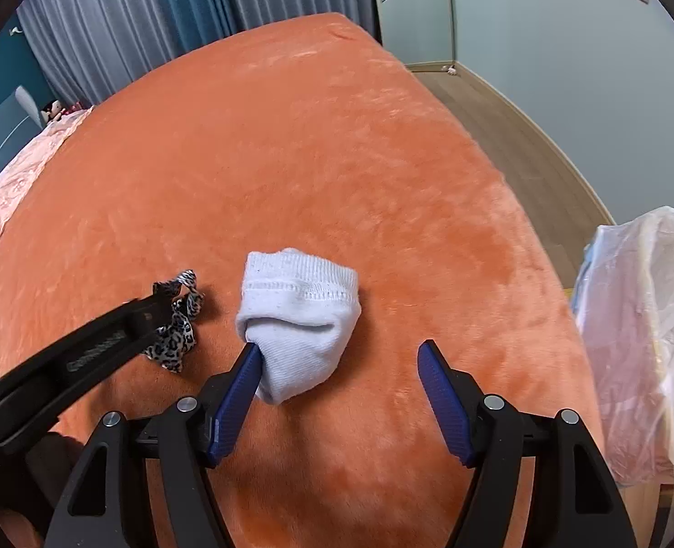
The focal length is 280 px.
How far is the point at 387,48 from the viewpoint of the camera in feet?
4.398

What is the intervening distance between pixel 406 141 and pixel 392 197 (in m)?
0.073

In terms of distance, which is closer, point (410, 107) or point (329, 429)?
point (329, 429)

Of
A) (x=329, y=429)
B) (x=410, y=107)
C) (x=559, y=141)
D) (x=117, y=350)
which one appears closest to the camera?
(x=117, y=350)

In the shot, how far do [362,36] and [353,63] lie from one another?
23.7 centimetres

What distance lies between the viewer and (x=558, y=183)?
805mm

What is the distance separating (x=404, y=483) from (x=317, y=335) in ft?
0.264

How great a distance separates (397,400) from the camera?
4.74 inches

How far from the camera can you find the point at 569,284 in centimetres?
61.5

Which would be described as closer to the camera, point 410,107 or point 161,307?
point 161,307

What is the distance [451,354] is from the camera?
0.128 meters

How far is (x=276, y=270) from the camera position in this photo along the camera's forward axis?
121 millimetres

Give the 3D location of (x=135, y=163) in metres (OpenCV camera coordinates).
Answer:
(-0.289, -0.159, 0.306)

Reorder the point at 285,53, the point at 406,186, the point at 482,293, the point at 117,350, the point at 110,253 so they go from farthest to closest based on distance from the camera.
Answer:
the point at 285,53 → the point at 110,253 → the point at 406,186 → the point at 482,293 → the point at 117,350

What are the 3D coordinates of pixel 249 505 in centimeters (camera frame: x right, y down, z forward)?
(-4.4, 11.5, 10.0)

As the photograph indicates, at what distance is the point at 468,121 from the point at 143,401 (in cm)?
140.0

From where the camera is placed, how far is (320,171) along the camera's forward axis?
21.2 cm

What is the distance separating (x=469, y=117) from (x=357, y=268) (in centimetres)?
131.5

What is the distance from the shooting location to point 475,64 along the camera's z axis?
116.7cm

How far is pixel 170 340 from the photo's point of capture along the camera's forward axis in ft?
0.449

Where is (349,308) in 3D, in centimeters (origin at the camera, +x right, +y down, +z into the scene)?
(0.5, 1.4, 11.7)

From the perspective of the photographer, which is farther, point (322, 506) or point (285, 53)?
point (285, 53)

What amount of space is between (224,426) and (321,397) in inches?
2.58
